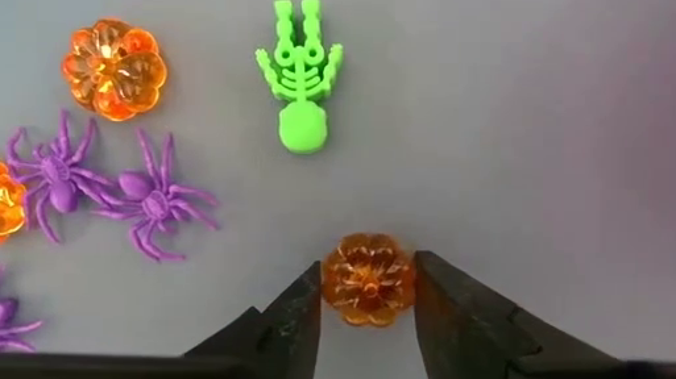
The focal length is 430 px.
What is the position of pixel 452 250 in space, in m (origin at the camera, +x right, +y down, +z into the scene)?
(0.029, 0.016, 0.110)

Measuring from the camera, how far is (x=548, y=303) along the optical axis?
11.2cm

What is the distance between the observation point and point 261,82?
10.7 centimetres

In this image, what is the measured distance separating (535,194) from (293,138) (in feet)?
0.20

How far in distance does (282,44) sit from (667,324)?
11.9 cm

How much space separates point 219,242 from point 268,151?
2.7 centimetres

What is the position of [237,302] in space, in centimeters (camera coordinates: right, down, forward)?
(-2.7, 3.0, 11.1)

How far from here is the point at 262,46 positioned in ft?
0.35

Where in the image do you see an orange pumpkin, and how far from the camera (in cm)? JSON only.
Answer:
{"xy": [368, 280], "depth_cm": 9.9}

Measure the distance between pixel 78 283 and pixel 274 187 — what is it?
0.195 ft

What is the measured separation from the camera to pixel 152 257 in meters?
0.11

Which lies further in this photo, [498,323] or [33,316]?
[33,316]

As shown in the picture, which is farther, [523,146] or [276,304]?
[523,146]

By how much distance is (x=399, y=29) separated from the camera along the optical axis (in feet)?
0.35

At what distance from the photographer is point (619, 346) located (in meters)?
0.11

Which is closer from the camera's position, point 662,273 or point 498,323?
point 498,323

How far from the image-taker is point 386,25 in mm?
106

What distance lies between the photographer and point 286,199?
10.9cm
